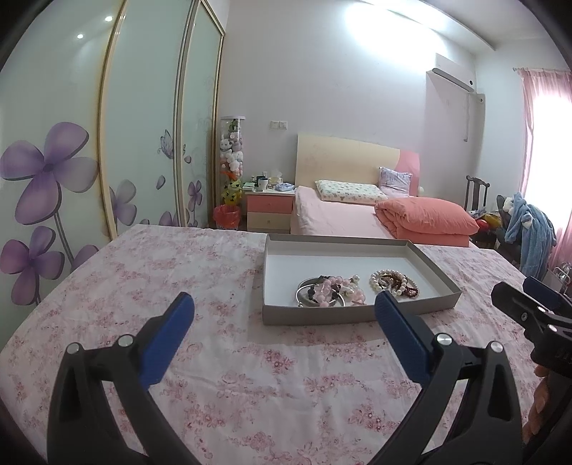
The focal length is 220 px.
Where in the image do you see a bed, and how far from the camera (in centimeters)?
[340,215], 159.2 centimeters

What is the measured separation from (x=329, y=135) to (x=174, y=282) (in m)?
2.227

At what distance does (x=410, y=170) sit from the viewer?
219.0cm

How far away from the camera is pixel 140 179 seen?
99.4 centimetres

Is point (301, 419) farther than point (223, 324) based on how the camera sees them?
No

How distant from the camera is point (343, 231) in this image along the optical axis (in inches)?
52.70

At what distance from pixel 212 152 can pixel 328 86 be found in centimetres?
142.0

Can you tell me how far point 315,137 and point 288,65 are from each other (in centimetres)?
87.9

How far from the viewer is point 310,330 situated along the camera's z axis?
10.05 inches

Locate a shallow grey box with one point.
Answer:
[343, 315]

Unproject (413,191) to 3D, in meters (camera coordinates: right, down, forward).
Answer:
(1.501, -0.486, 2.235)

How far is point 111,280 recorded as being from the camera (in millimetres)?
287

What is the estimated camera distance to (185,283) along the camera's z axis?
0.319m

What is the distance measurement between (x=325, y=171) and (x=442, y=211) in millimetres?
1305

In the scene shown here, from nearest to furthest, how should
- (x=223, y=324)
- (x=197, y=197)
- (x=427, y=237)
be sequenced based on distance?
(x=223, y=324)
(x=427, y=237)
(x=197, y=197)

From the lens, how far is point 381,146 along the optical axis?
2.122 m

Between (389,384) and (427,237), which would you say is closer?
(389,384)

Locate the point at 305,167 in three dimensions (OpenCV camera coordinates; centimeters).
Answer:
(20.7, -67.7, 220.4)

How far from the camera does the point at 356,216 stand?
5.305 ft

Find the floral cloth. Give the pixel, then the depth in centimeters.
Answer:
[215, 358], 20.3 centimeters
